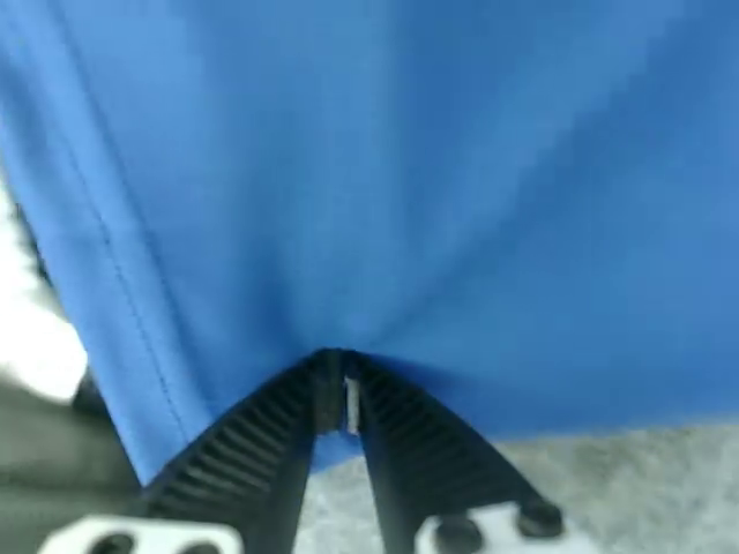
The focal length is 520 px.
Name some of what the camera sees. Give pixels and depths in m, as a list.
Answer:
- blue shirt [404, 186]: 0.108 m

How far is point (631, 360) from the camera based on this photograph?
0.398 feet

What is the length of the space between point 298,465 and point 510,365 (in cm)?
5.5

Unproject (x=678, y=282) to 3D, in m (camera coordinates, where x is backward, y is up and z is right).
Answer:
(-0.115, -0.001, 0.068)

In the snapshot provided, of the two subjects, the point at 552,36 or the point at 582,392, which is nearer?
the point at 552,36

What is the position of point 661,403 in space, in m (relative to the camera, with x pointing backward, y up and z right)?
(-0.125, -0.030, 0.070)

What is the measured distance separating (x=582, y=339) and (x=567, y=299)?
0.011m

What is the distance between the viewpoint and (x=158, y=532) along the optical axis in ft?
0.233

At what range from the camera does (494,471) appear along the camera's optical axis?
3.41 inches

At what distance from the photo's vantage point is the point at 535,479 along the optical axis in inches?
5.39

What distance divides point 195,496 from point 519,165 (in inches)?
3.36

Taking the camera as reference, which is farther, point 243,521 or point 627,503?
point 627,503

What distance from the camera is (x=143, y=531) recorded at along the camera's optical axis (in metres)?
0.071

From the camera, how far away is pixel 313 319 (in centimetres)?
12.2

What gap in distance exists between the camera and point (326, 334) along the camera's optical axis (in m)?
0.123

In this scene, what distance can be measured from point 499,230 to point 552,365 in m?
0.035

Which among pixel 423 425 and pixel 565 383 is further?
pixel 565 383

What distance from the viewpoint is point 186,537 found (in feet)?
0.232
